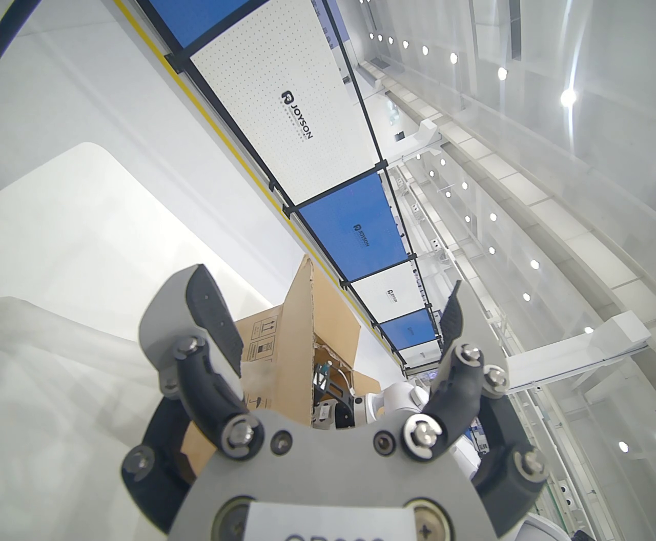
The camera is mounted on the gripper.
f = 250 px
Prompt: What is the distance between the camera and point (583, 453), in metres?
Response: Around 5.93 metres.

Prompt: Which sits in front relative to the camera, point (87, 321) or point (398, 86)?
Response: Point (87, 321), I think.

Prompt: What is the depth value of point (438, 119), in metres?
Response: Looks like 9.15 metres.

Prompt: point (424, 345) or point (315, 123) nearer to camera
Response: Should be point (315, 123).

